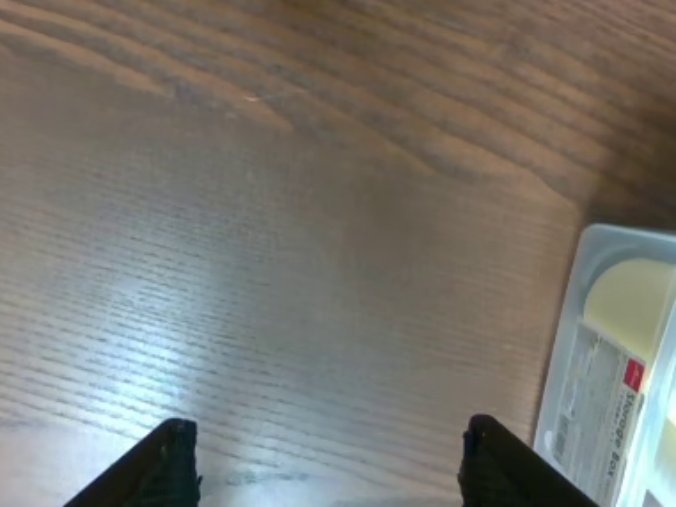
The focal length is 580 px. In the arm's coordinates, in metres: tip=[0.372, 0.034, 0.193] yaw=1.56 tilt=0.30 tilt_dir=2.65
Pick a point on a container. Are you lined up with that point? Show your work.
Container: at (609, 382)
Going straight down, the gripper lands at: (258, 233)
Offset right in the picture ≈ 0.156 m
Offset up in the picture ≈ -0.059 m
Picture right, in the arm's axes = (cos(yaw), sin(yaw)) = (cos(1.56), sin(1.56)) = (0.011, 1.000)
Picture up, in the arm's axes = (-sin(yaw), cos(yaw)) = (-1.000, 0.011)
Move = offset right × picture right + offset up × picture up = 0.156 × (0.011, 1.000) + (-0.059) × (-1.000, 0.011) = (0.061, 0.155) m
New position = tip + move = (0.372, 0.034) + (0.061, 0.155) = (0.433, 0.189) m
Distance to move = √(0.061² + 0.155²) = 0.167 m
Lined up (within 0.02 m)? 0.167 ≥ 0.02, so no
